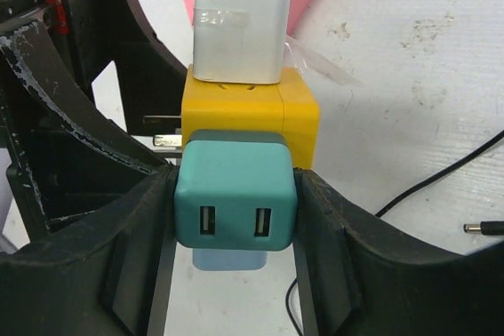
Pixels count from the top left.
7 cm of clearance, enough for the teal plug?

Yes.

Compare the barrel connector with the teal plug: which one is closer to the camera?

The teal plug.

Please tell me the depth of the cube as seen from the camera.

Roughly 16.0 cm.

